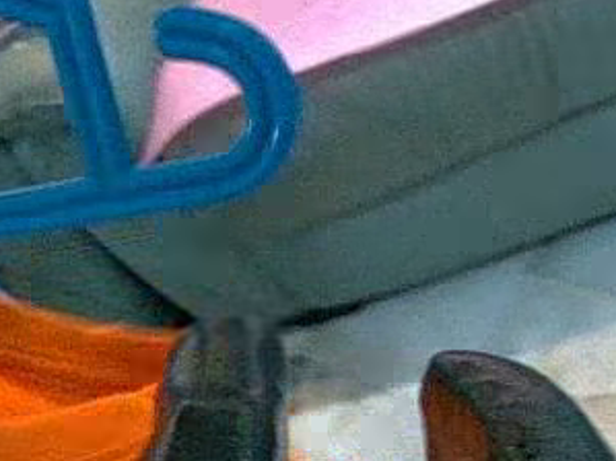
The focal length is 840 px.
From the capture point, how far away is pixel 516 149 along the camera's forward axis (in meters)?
0.94

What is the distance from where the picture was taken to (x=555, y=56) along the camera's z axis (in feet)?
2.80

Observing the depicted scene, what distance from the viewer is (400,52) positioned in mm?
837

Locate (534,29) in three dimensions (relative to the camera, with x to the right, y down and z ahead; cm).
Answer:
(21.9, -19.3, 82.8)

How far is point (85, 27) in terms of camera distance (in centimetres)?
14.6

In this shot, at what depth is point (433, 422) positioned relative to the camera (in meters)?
0.09

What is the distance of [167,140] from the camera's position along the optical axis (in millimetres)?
900

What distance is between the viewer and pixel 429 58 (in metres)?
0.84

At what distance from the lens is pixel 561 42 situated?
0.84 m

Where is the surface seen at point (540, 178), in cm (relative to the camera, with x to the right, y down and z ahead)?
(27.0, -6.0, 97.7)

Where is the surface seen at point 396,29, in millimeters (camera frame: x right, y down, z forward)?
(85, -193, 827)

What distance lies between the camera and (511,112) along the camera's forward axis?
90.1 cm
